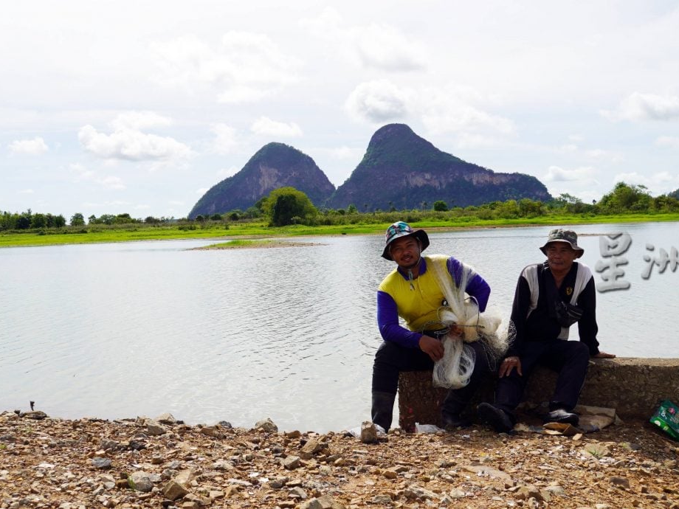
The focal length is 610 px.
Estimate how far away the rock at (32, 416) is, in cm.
733.6
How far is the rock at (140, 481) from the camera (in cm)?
397.1
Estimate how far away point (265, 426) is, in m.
6.184
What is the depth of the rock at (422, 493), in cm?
381.2
